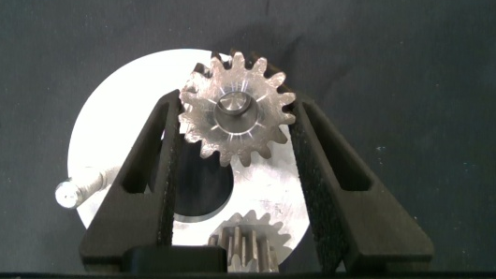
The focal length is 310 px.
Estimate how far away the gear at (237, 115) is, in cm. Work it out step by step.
True size ~ 3.7 cm
Opposite edges: (237, 52), (237, 155)
Size in pixels = 155 - 52 = 103 px
Depth = focal length * true size / size in pixels = 310 * 3.7 / 103 = 11.1 cm
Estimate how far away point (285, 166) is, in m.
0.155
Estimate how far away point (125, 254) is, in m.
0.062
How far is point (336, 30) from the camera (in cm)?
14.9
